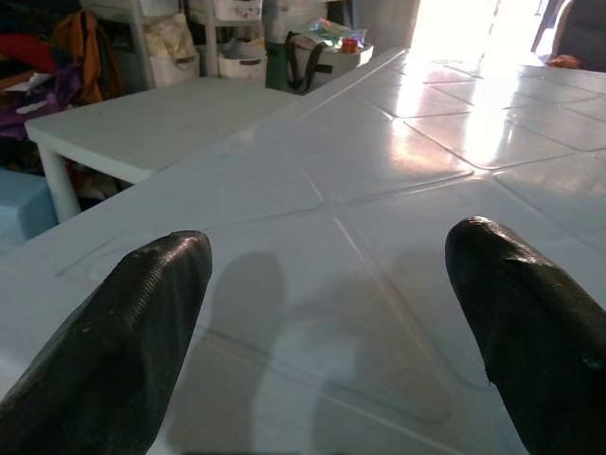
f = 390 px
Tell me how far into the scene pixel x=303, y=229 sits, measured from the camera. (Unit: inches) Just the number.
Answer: 6.7
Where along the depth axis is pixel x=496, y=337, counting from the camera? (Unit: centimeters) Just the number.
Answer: 7.8
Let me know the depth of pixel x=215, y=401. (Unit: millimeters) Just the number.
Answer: 100
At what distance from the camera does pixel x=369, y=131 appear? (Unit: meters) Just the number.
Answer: 0.293
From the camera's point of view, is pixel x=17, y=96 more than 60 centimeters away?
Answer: yes
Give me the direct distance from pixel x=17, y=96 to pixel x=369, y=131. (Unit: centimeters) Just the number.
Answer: 116.0
